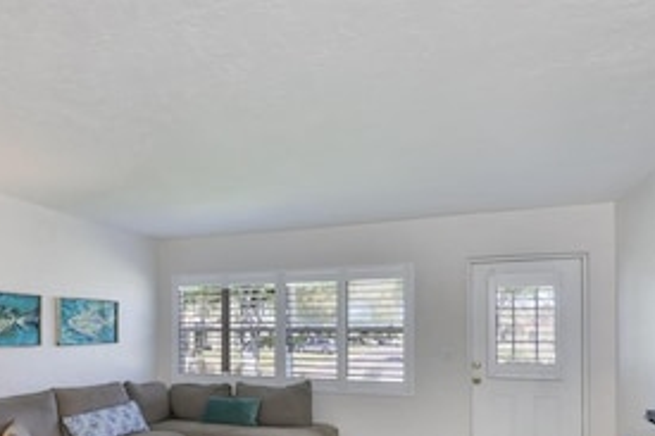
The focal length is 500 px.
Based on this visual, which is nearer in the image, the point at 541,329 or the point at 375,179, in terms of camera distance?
the point at 375,179

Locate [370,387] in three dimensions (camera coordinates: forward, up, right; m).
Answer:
(4.75, -1.69, 0.38)

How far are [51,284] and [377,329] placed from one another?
306 centimetres

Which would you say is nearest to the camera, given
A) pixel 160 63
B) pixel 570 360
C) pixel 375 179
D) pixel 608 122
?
pixel 160 63

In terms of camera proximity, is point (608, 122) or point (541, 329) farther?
point (541, 329)

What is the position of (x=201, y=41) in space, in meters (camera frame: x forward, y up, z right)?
(1.91, 0.59, -0.48)

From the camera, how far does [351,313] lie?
16.3ft

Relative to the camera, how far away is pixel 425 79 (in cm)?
234

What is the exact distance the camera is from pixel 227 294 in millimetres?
5374

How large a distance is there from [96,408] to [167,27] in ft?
11.0

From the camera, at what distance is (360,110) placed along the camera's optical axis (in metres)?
2.59

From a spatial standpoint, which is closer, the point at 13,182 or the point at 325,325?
the point at 13,182

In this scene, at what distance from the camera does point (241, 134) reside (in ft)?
9.07

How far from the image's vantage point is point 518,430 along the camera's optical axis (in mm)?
4415

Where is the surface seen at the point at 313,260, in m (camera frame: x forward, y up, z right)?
(5.20, -0.51, -0.20)

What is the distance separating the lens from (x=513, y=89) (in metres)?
2.49

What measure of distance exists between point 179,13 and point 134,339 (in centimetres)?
419

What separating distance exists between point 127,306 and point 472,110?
391cm

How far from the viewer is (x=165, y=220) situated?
464 centimetres

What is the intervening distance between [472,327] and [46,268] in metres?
3.81

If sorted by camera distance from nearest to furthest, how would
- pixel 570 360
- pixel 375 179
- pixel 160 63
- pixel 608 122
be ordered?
pixel 160 63, pixel 608 122, pixel 375 179, pixel 570 360

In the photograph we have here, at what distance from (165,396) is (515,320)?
3458mm

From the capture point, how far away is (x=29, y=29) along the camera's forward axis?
5.73 feet
